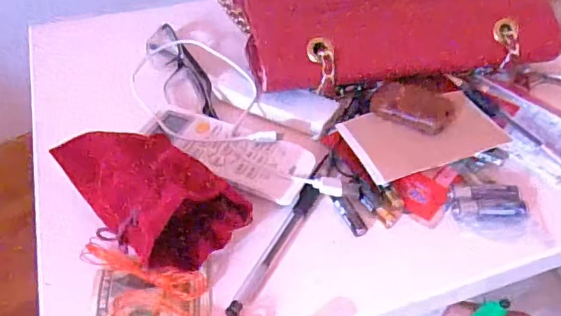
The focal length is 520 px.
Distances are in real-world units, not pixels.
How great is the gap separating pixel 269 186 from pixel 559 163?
0.683 ft

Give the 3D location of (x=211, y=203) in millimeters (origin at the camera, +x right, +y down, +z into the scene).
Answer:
(-39, 25, 291)

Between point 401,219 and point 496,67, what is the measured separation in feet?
0.573

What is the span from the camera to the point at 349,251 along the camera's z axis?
13.00 inches

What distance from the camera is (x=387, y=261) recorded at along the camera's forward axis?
326 millimetres

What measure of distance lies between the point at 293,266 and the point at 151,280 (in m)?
0.085

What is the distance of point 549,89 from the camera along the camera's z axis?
0.444 metres

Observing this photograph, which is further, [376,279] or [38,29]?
[38,29]

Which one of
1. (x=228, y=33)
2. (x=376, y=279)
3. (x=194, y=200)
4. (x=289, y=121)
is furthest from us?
(x=228, y=33)

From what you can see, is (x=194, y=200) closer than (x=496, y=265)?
Yes

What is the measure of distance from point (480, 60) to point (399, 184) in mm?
145

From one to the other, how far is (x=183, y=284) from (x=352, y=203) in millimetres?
122

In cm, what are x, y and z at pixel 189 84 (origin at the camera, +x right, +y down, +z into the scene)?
(-7.6, -6.2, 43.9)

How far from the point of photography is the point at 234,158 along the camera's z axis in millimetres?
358

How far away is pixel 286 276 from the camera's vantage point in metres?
0.315

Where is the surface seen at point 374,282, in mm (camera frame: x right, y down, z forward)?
(57, 75, 316)

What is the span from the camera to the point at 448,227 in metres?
0.340

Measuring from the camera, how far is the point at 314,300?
30.6cm

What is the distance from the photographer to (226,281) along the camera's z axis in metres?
0.311

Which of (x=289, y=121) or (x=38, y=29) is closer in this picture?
(x=289, y=121)

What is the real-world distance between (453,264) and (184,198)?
0.557ft

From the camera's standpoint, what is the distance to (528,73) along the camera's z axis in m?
0.448

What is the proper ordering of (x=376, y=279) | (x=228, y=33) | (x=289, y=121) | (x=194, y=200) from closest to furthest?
(x=194, y=200), (x=376, y=279), (x=289, y=121), (x=228, y=33)
